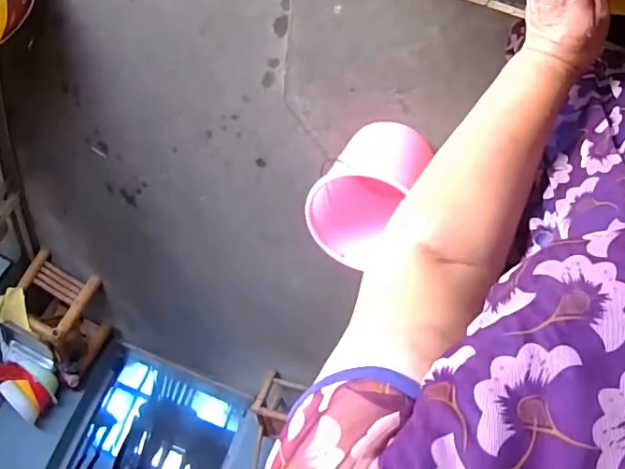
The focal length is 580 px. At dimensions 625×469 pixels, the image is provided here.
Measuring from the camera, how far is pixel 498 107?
1.356ft

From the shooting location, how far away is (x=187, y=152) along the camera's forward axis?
1903 millimetres

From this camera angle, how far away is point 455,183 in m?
0.40

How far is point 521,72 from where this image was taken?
41.9 cm

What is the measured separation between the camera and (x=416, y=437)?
211 millimetres

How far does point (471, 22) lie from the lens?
3.798 feet

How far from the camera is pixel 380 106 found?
1.45 m

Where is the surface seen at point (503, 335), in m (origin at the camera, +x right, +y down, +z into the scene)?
(0.076, 0.042, 0.224)

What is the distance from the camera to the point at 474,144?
0.41 metres

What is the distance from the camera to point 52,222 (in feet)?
8.55

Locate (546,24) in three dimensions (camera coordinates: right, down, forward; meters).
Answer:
(0.182, -0.170, 0.413)
